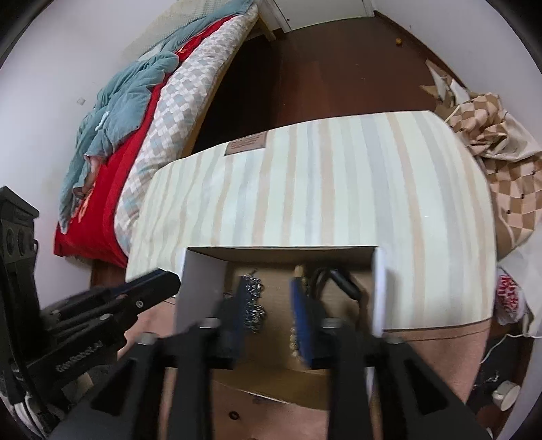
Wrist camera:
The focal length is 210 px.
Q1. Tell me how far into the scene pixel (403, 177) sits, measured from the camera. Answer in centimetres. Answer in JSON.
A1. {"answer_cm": 19}

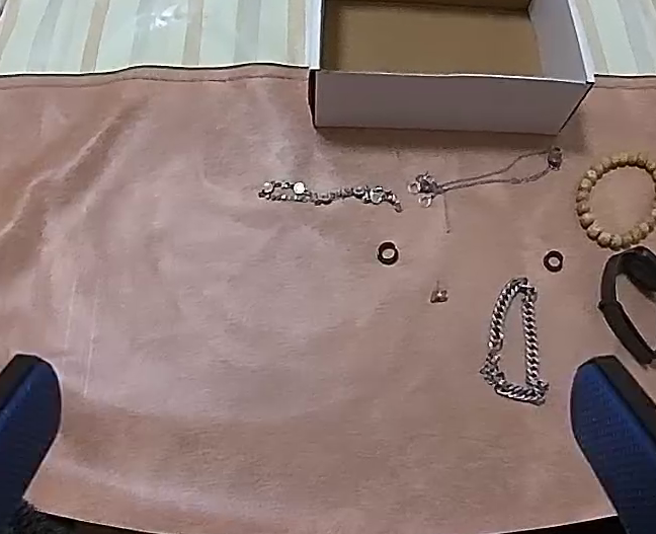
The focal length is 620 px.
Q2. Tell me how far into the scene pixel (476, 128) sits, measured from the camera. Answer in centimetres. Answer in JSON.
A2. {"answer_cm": 42}

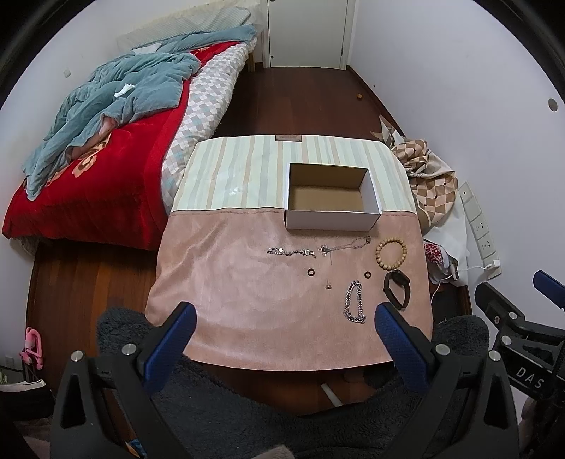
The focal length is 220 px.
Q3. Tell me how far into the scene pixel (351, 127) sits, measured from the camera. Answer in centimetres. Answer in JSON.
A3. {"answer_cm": 130}

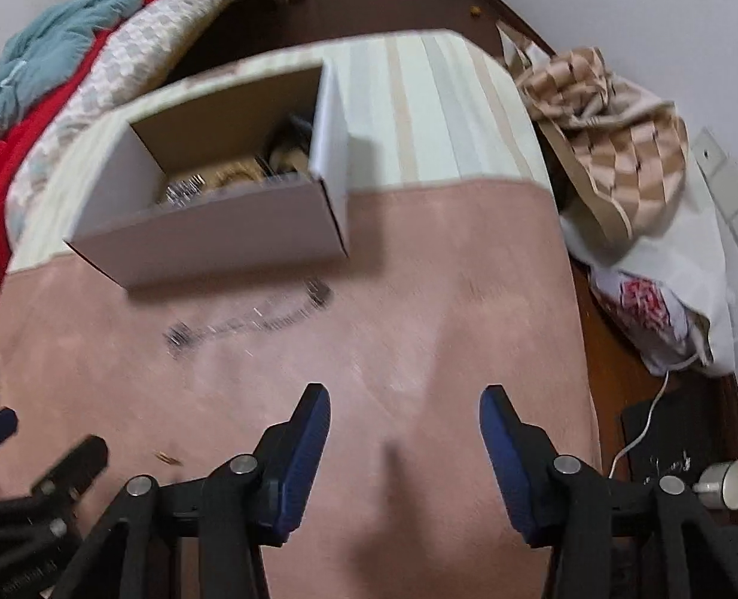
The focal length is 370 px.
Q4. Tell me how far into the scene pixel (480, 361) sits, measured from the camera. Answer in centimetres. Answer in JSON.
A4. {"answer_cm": 18}

